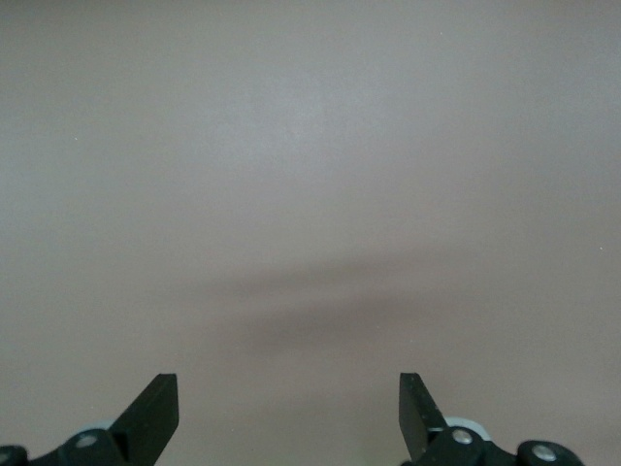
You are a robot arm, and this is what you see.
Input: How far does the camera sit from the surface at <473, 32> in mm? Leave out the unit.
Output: 546
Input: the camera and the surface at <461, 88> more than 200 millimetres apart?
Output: Yes.
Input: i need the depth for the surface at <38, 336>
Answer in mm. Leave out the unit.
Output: 613
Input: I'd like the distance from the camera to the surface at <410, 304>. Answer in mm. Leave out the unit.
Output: 613
